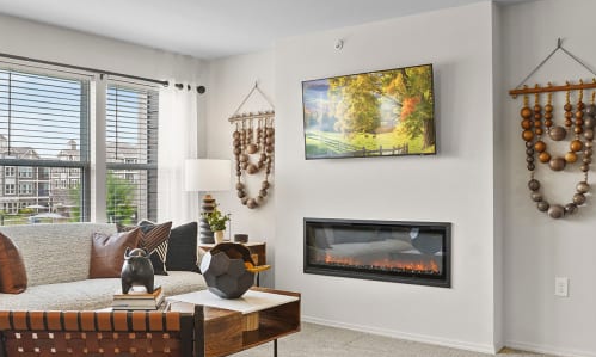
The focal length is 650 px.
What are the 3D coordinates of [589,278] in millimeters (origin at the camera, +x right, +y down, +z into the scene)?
(1844, 648, 4225)

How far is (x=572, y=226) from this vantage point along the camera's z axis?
429 centimetres

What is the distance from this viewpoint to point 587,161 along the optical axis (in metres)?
4.19

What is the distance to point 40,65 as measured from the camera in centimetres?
477

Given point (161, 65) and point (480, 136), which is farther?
point (161, 65)

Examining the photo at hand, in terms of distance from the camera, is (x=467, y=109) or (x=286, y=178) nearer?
(x=467, y=109)

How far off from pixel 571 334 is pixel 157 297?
281cm

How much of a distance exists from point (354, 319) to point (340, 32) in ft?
7.17

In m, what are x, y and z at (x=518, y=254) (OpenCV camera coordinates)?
(1.49, 0.53, 4.50)

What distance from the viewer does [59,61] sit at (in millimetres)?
4893

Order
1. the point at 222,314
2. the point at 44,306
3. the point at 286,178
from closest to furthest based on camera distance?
the point at 222,314
the point at 44,306
the point at 286,178

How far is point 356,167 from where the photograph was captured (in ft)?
16.4

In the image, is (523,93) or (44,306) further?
(523,93)

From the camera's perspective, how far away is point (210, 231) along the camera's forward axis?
562 cm

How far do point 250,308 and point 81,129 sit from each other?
2.67 meters

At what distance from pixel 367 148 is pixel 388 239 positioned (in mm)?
688

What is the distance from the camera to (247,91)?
5.92 m

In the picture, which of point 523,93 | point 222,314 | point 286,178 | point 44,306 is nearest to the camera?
point 222,314

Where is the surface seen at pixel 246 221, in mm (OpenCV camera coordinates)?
(-472, 397, 5861)

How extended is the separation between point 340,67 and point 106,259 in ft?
7.42

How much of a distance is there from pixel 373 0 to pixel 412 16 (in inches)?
19.3

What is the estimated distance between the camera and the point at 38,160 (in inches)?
188

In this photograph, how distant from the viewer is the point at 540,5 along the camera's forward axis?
14.6 ft
